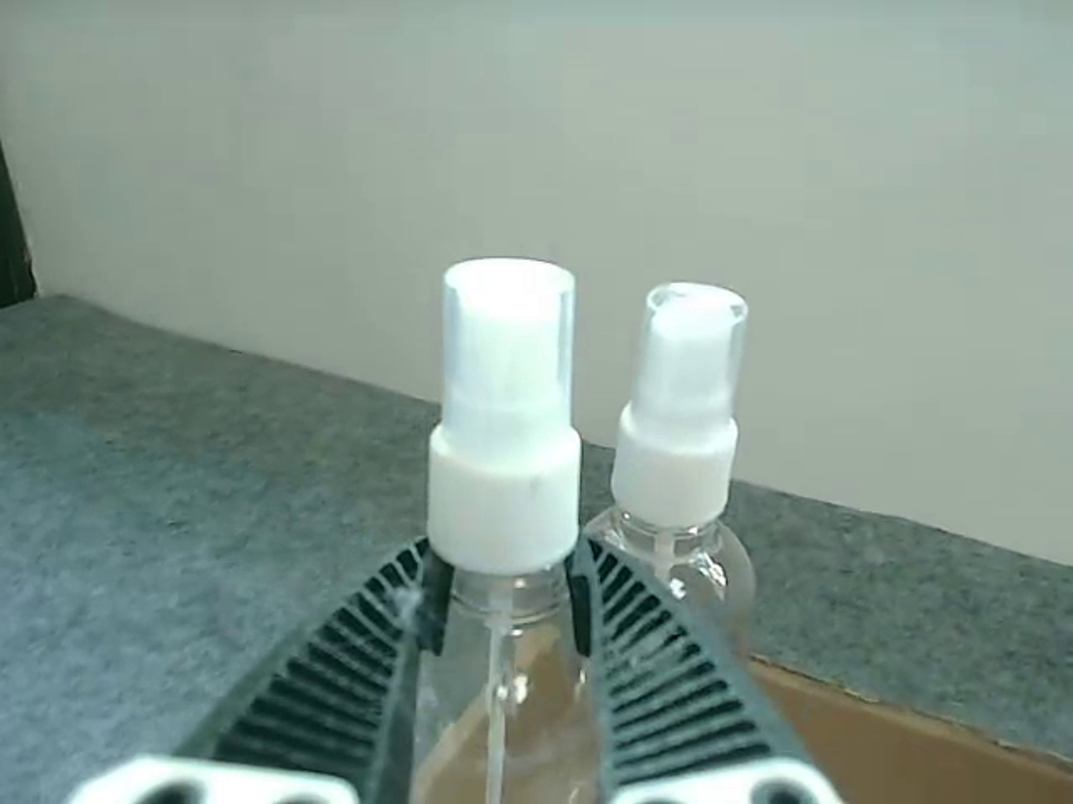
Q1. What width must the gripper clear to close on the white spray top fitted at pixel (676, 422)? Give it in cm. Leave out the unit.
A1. 1.8

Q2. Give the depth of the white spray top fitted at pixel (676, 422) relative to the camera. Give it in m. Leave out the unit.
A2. 0.131

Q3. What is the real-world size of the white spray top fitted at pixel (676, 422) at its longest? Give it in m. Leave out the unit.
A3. 0.045

